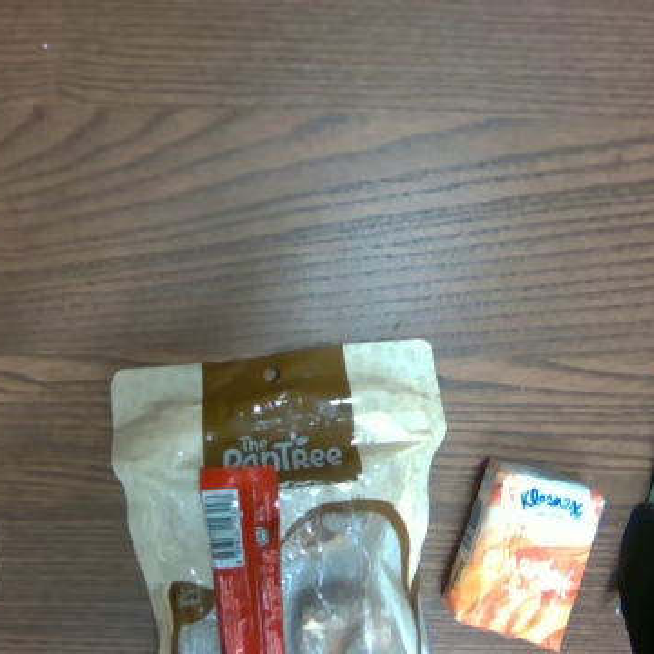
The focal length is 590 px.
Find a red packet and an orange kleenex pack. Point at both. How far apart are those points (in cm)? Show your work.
Red packet: pixel (240, 489), depth ≈ 25.4 cm
Orange kleenex pack: pixel (515, 582), depth ≈ 26.5 cm
Offset in the image plane ≈ 13.1 cm
Depth offset = 26.5 - 25.4 = 1.1 cm
Distance = √(offset in the image plane² + depth offset²) = √(13.1² + 1.1²) = 13.1 cm
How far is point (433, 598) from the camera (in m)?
0.292
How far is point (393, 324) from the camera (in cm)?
29.0
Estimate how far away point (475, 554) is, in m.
0.269
